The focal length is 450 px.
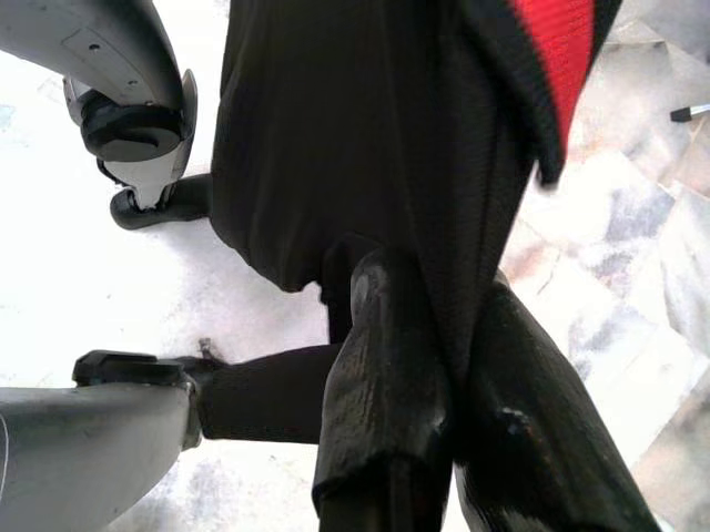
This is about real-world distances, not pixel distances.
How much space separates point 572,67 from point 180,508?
28.01 inches

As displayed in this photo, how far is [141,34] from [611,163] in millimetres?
898

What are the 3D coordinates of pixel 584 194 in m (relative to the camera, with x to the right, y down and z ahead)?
(0.447, -0.134, 0.860)

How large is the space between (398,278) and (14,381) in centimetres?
71.3

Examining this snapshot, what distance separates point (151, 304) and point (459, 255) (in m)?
0.655

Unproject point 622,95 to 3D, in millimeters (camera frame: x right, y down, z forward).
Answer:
(566, -354, 931)

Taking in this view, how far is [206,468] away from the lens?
0.623 meters

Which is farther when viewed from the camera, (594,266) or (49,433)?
(594,266)

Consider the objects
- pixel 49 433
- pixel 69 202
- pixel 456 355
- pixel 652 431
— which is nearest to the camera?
pixel 456 355

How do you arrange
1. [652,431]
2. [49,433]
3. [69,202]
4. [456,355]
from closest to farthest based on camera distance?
[456,355]
[49,433]
[69,202]
[652,431]

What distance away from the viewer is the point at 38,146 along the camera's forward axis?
25.60 inches

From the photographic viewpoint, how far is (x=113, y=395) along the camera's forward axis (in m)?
0.270

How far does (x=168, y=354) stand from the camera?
62.8cm

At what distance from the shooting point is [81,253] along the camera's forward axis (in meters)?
0.633

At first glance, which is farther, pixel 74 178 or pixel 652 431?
pixel 652 431

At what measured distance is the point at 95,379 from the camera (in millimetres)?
321

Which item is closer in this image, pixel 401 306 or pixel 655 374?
pixel 401 306

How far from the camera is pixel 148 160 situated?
40.2 centimetres

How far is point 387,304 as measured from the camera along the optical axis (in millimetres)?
64

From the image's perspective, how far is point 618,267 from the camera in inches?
33.22

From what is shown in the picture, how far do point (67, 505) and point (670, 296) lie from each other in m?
0.992

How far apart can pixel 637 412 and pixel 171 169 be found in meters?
0.859

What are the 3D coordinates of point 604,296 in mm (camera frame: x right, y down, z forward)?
(465, 62, 825)
